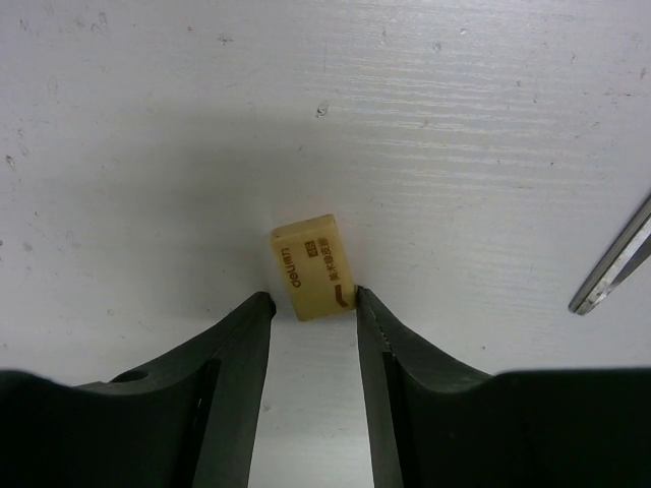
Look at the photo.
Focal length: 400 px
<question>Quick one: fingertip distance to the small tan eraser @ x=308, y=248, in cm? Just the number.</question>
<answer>2.2</answer>
